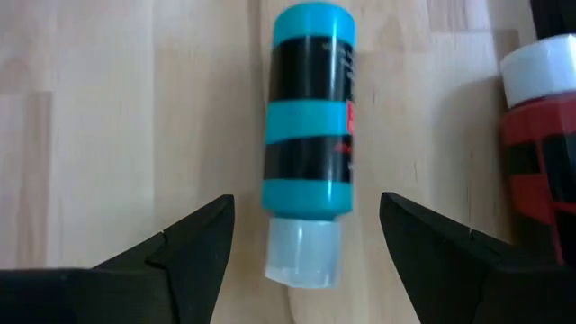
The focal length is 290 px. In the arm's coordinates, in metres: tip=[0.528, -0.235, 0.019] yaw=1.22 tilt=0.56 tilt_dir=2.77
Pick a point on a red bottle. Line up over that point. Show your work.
Red bottle: at (539, 135)
Going straight down, the gripper lands at: (314, 211)
Offset right in the picture ≈ 0.086 m
Offset up in the picture ≈ 0.028 m
Picture right, in the arm's axes = (cos(yaw), sin(yaw)) = (cos(1.22), sin(1.22)) = (0.344, 0.939)
Picture up, in the arm's axes = (-sin(yaw), cos(yaw)) = (-0.939, 0.344)
Move = offset right * picture right + offset up * picture up = 0.086 * (0.344, 0.939) + 0.028 * (-0.939, 0.344) = (0.003, 0.090) m
Goal = tip + move = (0.528, -0.235) + (0.003, 0.090) = (0.531, -0.145) m
Distance to move = sqrt(0.003^2 + 0.090^2) = 0.090 m
Already lined up (within 0.02 m)? 0.090 >= 0.02, so no
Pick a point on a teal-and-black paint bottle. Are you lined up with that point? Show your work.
Teal-and-black paint bottle: at (309, 135)
Going straight down, the gripper lands at: (314, 211)
Offset right in the picture ≈ -0.002 m
Offset up in the picture ≈ 0.024 m
Picture right, in the arm's axes = (cos(yaw), sin(yaw)) = (cos(1.22), sin(1.22)) = (0.344, 0.939)
Picture up, in the arm's axes = (-sin(yaw), cos(yaw)) = (-0.939, 0.344)
Move = offset right * picture right + offset up * picture up = -0.002 * (0.344, 0.939) + 0.024 * (-0.939, 0.344) = (-0.023, 0.006) m
Goal = tip + move = (0.528, -0.235) + (-0.023, 0.006) = (0.505, -0.229) m
Distance to move = sqrt((-0.023)^2 + 0.006^2) = 0.024 m
Lined up (within 0.02 m)? 0.024 >= 0.02, so no
